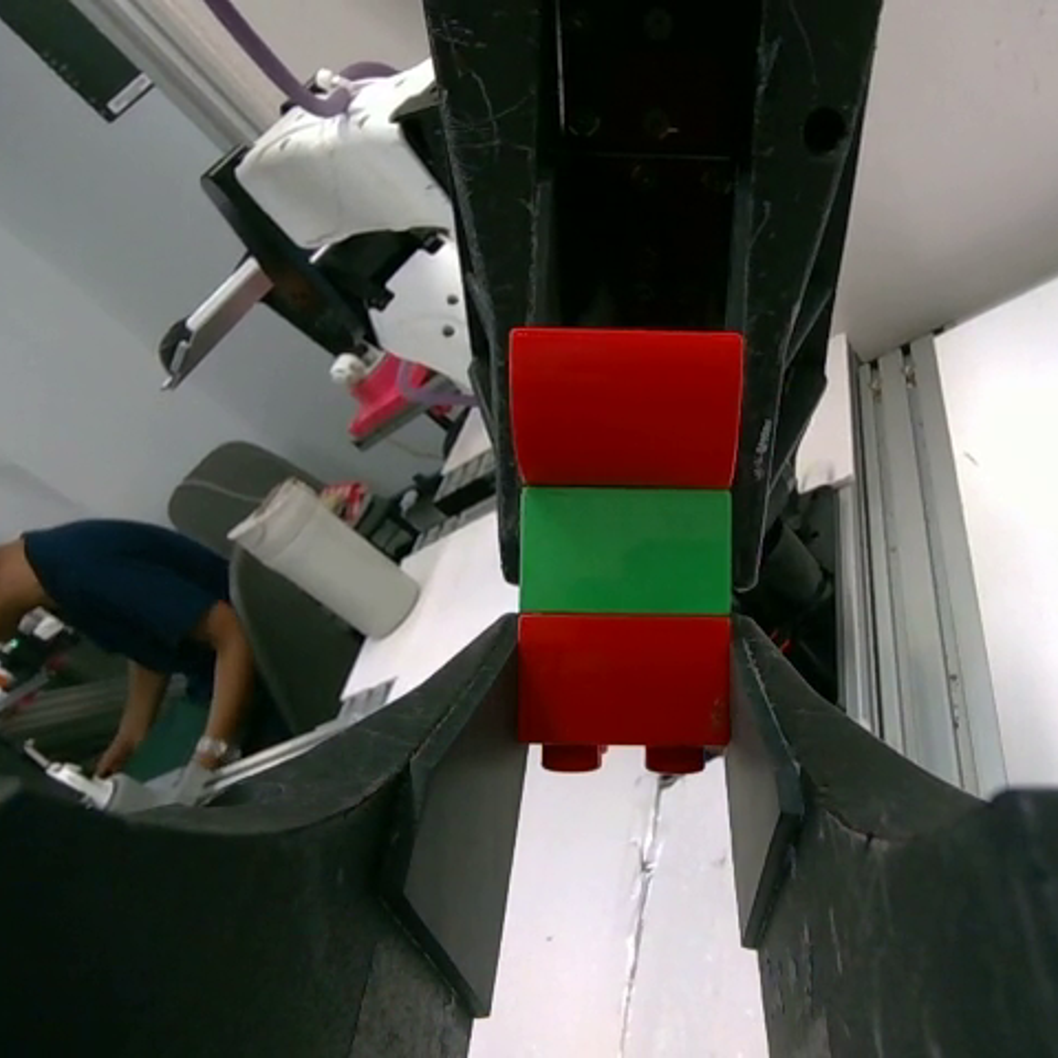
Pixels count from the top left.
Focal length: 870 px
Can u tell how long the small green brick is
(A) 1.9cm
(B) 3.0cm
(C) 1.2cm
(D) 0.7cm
B

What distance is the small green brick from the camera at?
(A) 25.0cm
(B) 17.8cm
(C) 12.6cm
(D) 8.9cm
C

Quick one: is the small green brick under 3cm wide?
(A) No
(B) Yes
B

